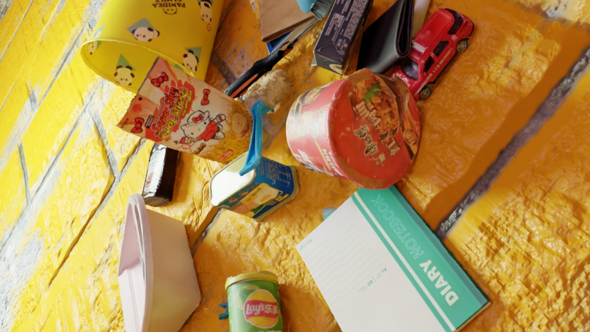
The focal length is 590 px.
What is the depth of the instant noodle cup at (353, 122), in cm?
70.8
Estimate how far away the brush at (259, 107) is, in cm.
83.5
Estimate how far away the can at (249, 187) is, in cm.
83.6
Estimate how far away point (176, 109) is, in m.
0.867
